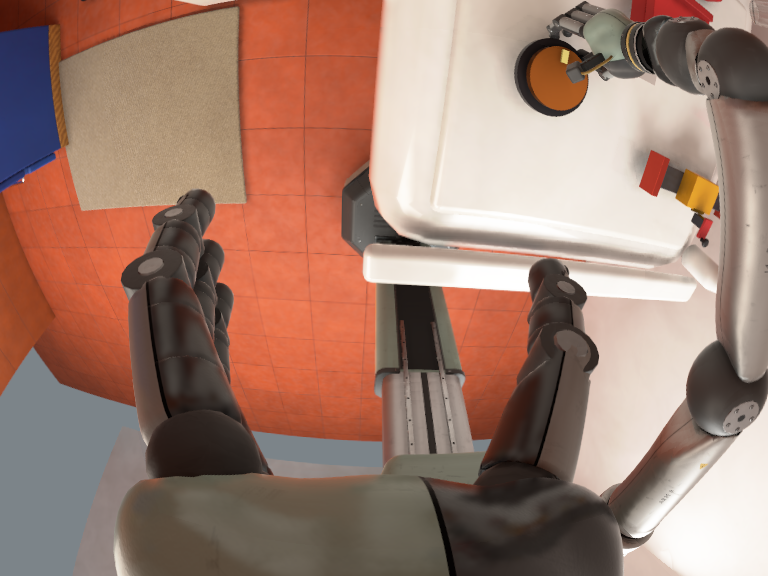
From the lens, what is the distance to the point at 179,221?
8.8 centimetres

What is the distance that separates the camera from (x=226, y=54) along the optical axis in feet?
3.389

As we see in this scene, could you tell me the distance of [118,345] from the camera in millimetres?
2155

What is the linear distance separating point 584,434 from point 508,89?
1860 millimetres

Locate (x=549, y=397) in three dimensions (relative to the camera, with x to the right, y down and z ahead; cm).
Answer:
(4.1, 2.7, 7.2)

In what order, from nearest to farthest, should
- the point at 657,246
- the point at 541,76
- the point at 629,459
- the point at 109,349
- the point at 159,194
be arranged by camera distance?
1. the point at 541,76
2. the point at 657,246
3. the point at 629,459
4. the point at 159,194
5. the point at 109,349

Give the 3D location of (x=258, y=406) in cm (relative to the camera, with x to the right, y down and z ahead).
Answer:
(-107.1, 101.1, 257.5)

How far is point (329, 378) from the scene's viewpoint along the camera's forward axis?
2.310 metres

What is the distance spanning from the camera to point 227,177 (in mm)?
1379

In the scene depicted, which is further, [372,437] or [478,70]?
[372,437]

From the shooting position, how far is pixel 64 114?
3.379 ft

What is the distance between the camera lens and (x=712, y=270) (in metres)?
0.527

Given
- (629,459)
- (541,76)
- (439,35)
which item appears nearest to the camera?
(541,76)

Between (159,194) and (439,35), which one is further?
(159,194)

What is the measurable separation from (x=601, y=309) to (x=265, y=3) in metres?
2.184

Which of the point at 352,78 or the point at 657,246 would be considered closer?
the point at 657,246

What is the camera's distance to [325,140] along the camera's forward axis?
1325 millimetres

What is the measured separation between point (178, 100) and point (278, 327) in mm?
1419

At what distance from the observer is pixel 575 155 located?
497 millimetres

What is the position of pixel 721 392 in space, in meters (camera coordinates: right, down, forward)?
(0.298, 0.092, 0.173)

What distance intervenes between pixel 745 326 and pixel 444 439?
0.611m

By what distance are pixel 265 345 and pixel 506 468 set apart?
7.293ft

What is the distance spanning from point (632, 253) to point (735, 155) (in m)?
0.636
